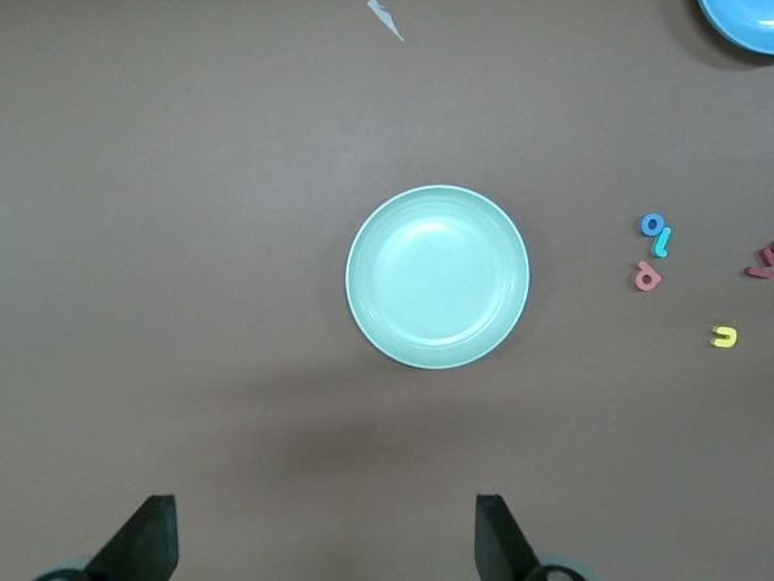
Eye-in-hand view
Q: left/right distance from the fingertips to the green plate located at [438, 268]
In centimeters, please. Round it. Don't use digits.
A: ten centimetres to the right
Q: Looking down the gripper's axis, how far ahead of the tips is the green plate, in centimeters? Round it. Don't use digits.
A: forty centimetres
